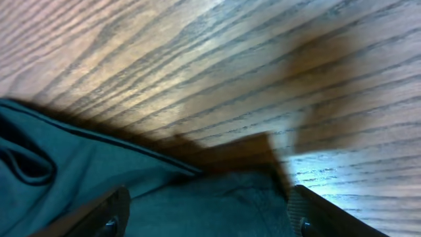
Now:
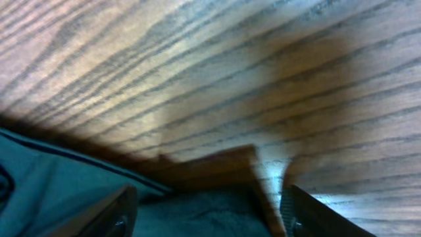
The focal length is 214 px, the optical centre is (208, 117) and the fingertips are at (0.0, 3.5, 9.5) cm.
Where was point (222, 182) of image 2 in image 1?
[246, 165]
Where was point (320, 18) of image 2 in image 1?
[337, 17]
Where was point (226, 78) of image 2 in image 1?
[251, 71]
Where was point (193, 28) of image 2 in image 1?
[222, 28]
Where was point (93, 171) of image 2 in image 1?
[130, 155]
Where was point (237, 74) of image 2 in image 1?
[261, 68]
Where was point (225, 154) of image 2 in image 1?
[249, 139]
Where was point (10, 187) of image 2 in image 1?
[54, 171]
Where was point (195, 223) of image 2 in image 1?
[222, 200]
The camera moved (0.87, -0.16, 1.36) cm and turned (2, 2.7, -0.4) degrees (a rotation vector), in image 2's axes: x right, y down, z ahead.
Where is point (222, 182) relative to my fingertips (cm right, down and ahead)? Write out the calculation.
Match in image 1: (246, 165)
Lens distortion: small
With the camera's turn undone = (246, 165) rotated by (-2, -2.7, 0.4) degrees = (236, 173)
Parallax in x = 236 - 222 = 14 px
Pixels from centre = 236 - 208 = 28 px
Depth = (focal length · move right - pixels from centre · move ahead) / parallax = (214 · 0.87 - 28 · 1.36) / 14 = (186.18 - 38.08) / 14 = 148.1 / 14 = 10.6 cm
Right of the camera = (x - centre x) · depth / focal length = (222 - 208) · 10.6 / 214 = 0.7 cm
Down from the camera = (y - centre y) · depth / focal length = (182 - 117) · 10.6 / 214 = 3.2 cm
Offset = (right, down, depth) - fingertips = (0.7, 3.2, 10.6) - (0.0, 3.5, 9.5) = (0.7, -0.3, 1.1) cm
Would the fingertips close on that exact spot? maybe
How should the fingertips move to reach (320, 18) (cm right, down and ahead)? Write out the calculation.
Match in image 1: (337, 17)
Lens distortion: small
With the camera's turn undone = (337, 17) rotated by (-2, -2.7, 0.4) degrees = (322, 29)
Parallax in y = 29 - 18 = 11 px
Pixels from centre = 29 - 117 = -88 px
Depth = (focal length · move down - pixels from centre · move ahead) / parallax = (214 · (-0.16) - (-88) · 1.36) / 11 = (-34.24 - (-119.68)) / 11 = 85.44 / 11 = 7.8 cm
Right of the camera = (x - centre x) · depth / focal length = (320 - 208) · 7.8 / 214 = 4.1 cm
Down from the camera = (y - centre y) · depth / focal length = (18 - 117) · 7.8 / 214 = -3.6 cm
Offset = (right, down, depth) - fingertips = (4.1, -3.6, 7.8) - (0.0, 3.5, 9.5) = (4.1, -7.1, -1.7) cm
Would the fingertips close on that exact spot? no
